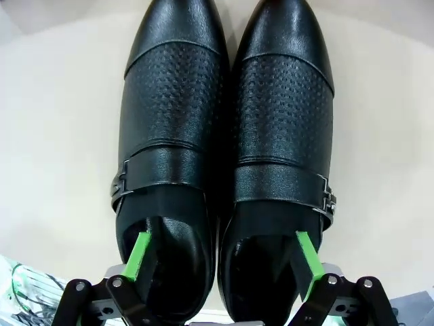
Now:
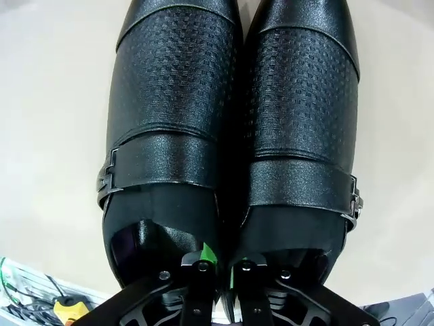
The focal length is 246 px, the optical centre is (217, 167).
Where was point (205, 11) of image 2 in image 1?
[195, 45]
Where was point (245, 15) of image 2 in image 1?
[232, 44]
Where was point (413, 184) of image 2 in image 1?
[397, 187]
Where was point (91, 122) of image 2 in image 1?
[102, 139]
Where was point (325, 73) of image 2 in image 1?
[297, 92]
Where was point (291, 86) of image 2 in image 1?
[267, 105]
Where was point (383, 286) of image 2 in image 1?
hidden
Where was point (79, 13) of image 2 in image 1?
[88, 43]
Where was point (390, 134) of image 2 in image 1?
[369, 141]
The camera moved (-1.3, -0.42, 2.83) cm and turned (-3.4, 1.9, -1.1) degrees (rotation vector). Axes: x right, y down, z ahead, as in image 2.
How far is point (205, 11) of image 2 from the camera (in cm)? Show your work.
Same point in image 1: (195, 45)
Lens distortion: too large to triangulate
Depth ≈ 11.8 cm
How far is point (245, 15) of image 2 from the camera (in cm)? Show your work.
Same point in image 1: (232, 44)
Lens distortion: too large to triangulate
Depth ≈ 14.9 cm
